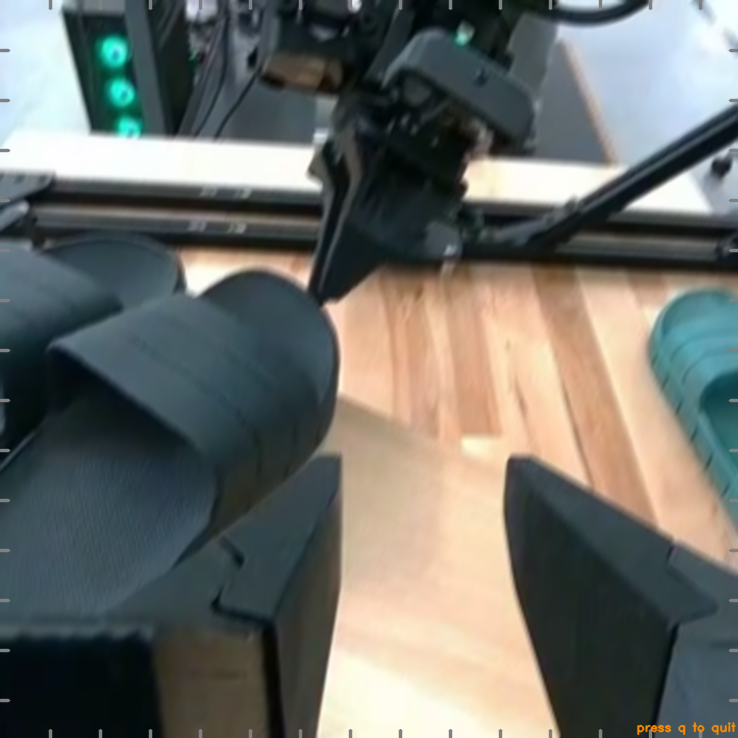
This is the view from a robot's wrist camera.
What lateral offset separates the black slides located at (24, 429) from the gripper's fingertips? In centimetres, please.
15.1cm left, roughly.
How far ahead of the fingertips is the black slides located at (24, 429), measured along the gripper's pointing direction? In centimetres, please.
About 14.4cm.
